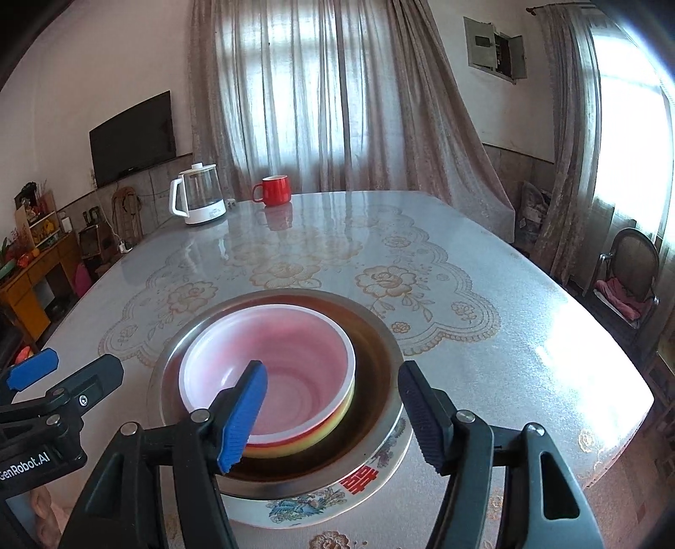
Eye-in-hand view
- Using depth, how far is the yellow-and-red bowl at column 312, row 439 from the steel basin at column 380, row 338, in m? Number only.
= 0.084
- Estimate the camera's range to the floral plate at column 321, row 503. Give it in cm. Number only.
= 10.9
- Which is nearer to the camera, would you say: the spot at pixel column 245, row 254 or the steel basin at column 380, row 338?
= steel basin at column 380, row 338
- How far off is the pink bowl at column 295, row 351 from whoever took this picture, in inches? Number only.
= 8.0
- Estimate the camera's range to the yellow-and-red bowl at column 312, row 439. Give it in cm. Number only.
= 12.1
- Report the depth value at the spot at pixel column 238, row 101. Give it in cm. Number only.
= 138.4
